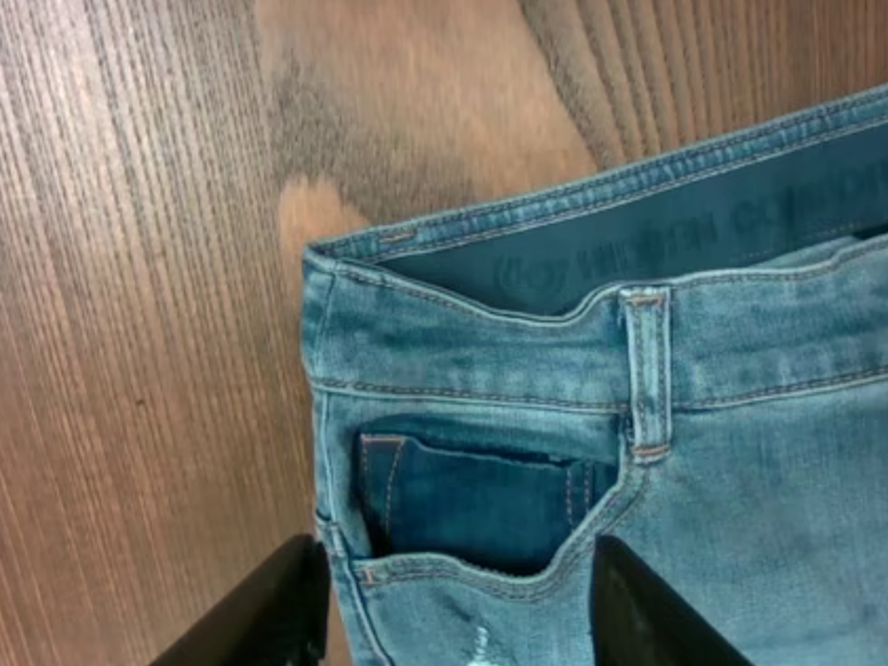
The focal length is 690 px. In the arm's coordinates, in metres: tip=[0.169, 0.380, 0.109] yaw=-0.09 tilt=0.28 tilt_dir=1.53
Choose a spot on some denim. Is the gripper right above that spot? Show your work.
Denim: pixel (667, 355)
Where the gripper would land: (463, 379)
Offset right in the picture ≈ 0.059 m
Offset up in the picture ≈ 0.008 m
Picture right, in the arm's axes = (cos(yaw), sin(yaw)) = (cos(-0.09), sin(-0.09)) = (0.996, -0.090)
Picture up, in the arm's axes = (-sin(yaw), cos(yaw)) = (0.090, 0.996)
Move = offset right · picture right + offset up · picture up = 0.059 · (0.996, -0.090) + 0.008 · (0.090, 0.996) = (0.059, 0.003) m
Target = tip + move = (0.169, 0.380) + (0.059, 0.003) = (0.228, 0.383) m
Distance to move = √(0.059² + 0.003²) = 0.059 m
Lined up (within 0.02 m)? 0.059 ≥ 0.02, so no
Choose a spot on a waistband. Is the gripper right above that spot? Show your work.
Waistband: pixel (819, 325)
Where the gripper would land: (463, 379)
Offset right in the picture ≈ 0.103 m
Offset up in the picture ≈ 0.017 m
Picture right, in the arm's axes = (cos(yaw), sin(yaw)) = (cos(-0.09), sin(-0.09)) = (0.996, -0.090)
Picture up, in the arm's axes = (-sin(yaw), cos(yaw)) = (0.090, 0.996)
Move = offset right · picture right + offset up · picture up = 0.103 · (0.996, -0.090) + 0.017 · (0.090, 0.996) = (0.104, 0.008) m
Target = tip + move = (0.169, 0.380) + (0.104, 0.008) = (0.273, 0.388) m
Distance to move = √(0.104² + 0.008²) = 0.104 m
Lined up (within 0.02 m)? 0.104 ≥ 0.02, so no
